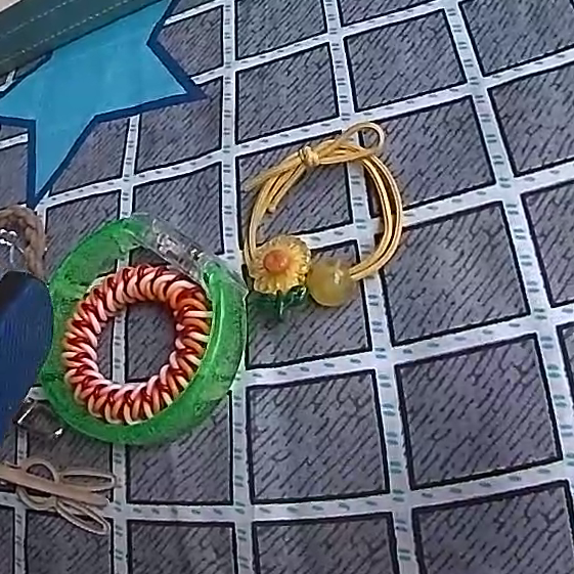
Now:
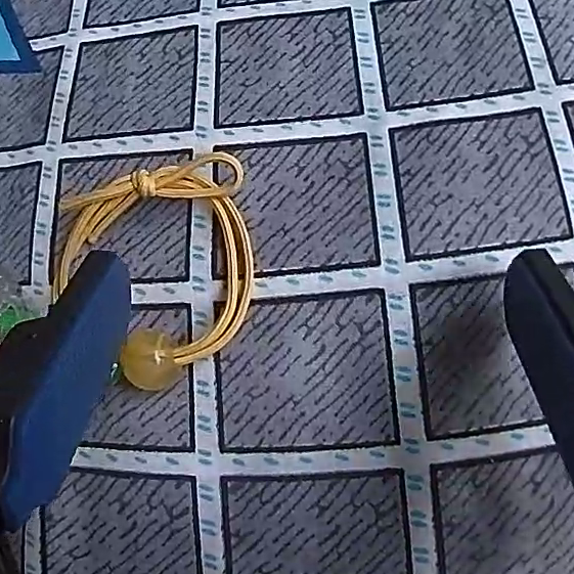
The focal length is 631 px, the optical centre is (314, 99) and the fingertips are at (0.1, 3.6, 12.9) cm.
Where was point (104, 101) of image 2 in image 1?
[265, 109]
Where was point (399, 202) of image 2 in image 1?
[503, 137]
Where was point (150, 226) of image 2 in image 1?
[317, 190]
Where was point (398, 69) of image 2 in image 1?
[487, 45]
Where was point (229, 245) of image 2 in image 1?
[380, 190]
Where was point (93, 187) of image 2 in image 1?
[267, 170]
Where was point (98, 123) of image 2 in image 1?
[263, 125]
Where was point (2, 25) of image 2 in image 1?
[164, 70]
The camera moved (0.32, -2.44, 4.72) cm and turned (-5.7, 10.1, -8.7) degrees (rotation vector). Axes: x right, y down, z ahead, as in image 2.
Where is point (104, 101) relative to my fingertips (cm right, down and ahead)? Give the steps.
Match in image 1: (265, 109)
Lens distortion: small
With the camera's turn undone = (265, 109) rotated by (5.7, -10.1, 8.7) degrees = (154, 29)
Parallax in y = 29 - 101 = -72 px
Pixels from centre = 29 - 99 = -70 px
Depth = (focal length · move down - pixels from centre · move ahead) / parallax = (631 · (-2.44) - (-70) · 4.72) / (-72) = (-1539.64 - (-330.4)) / (-72) = -1209.24 / (-72) = 16.8 cm
Right of the camera ≈ -5.8 cm
Down from the camera ≈ 0.1 cm
Offset = (right, down, depth) - fingertips = (-5.8, 0.1, 16.8) - (0.1, 3.6, 12.9) = (-5.9, -3.5, 3.9) cm
Between the fingers? no
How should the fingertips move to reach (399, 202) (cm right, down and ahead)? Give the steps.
Match in image 1: (503, 137)
Lens distortion: small
With the camera's turn undone = (503, 137) rotated by (5.7, -10.1, 8.7) degrees = (384, 93)
Parallax in y = 93 - 202 = -109 px
Pixels from centre = 93 - 99 = -6 px
Depth = (focal length · move down - pixels from centre · move ahead) / parallax = (631 · (-2.44) - (-6) · 4.72) / (-109) = (-1539.64 - (-28.32)) / (-109) = -1511.32 / (-109) = 13.9 cm
Right of the camera = (x - centre x) · depth / focal length = (399 - 314) · 13.9 / 631 = 1.9 cm
Down from the camera = (y - centre y) · depth / focal length = (202 - 99) · 13.9 / 631 = 2.3 cm
Offset = (right, down, depth) - fingertips = (1.9, 2.3, 13.9) - (0.1, 3.6, 12.9) = (1.8, -1.3, 1.0) cm
Between the fingers? maybe
